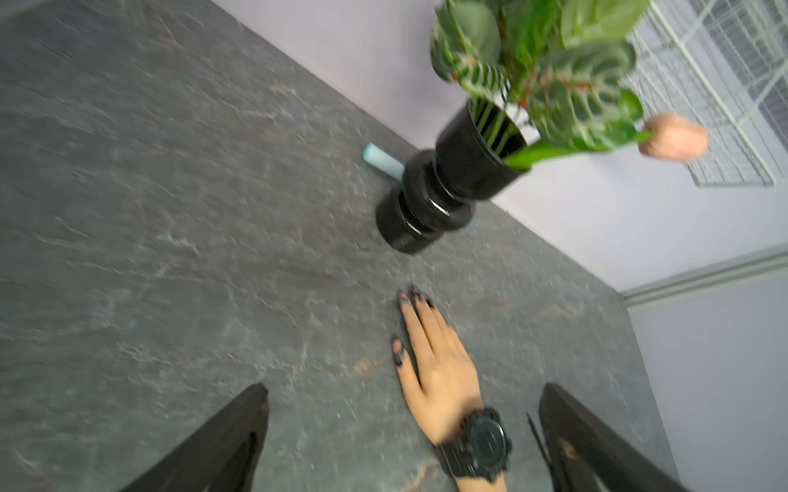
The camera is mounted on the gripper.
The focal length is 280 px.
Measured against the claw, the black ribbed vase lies right.
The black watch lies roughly 21.5cm from the fingertips.
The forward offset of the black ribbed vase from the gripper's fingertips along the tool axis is 21.1cm.
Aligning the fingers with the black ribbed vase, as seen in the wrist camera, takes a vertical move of 2.0cm up.
